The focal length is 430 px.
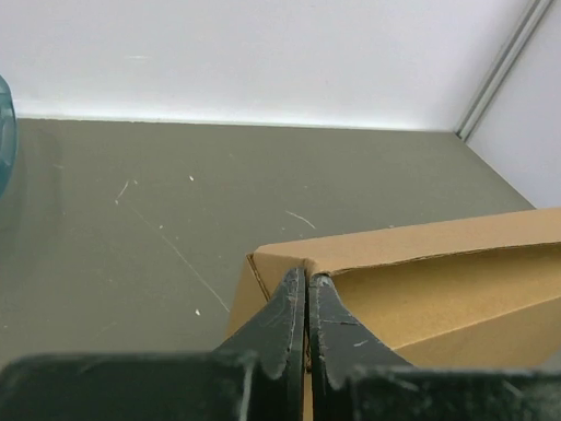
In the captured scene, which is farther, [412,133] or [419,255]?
[412,133]

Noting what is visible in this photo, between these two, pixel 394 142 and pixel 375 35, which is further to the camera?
pixel 394 142

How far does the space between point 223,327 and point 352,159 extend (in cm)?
36.0

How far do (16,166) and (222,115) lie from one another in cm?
28.6

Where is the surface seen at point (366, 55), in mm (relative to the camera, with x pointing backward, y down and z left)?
(-671, -243, -136)

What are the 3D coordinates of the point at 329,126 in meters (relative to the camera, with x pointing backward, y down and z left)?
(-0.715, -0.140, -0.083)

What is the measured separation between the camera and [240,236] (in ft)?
1.474

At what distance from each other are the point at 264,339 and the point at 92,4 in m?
0.514

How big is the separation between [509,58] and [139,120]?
654 millimetres

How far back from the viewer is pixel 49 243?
0.383 meters

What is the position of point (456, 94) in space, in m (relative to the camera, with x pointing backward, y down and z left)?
(-0.809, -0.223, -0.339)

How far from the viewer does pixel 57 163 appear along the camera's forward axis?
1.520ft

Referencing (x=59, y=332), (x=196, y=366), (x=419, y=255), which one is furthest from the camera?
(x=59, y=332)

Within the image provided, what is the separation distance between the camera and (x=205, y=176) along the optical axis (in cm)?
51.0

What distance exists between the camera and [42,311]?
33.3cm

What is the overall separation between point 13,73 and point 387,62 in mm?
522

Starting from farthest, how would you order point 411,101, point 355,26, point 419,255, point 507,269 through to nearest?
point 411,101 > point 355,26 > point 507,269 > point 419,255

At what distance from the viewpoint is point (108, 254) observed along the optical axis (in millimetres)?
391

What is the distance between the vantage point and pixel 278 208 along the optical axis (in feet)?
1.643

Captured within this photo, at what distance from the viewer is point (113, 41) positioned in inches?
20.43

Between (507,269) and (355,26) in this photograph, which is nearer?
(507,269)

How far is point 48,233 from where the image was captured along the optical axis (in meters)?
0.391

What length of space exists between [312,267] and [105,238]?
312mm
